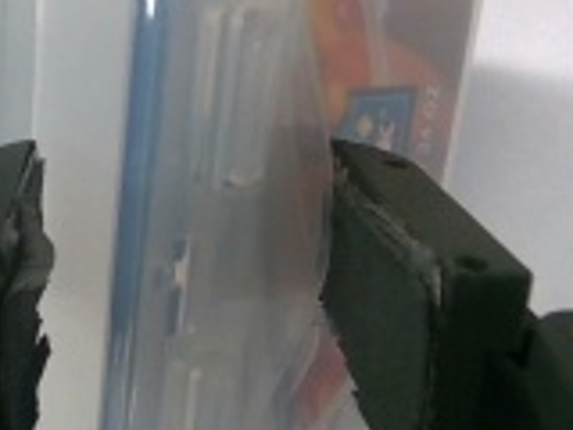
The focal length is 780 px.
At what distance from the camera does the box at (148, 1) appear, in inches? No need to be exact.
3 in
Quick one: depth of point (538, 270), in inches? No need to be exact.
6 in
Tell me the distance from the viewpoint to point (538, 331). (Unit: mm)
77 mm
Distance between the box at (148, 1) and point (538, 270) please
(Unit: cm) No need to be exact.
10 cm
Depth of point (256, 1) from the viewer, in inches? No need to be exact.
3 in
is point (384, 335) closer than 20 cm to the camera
yes
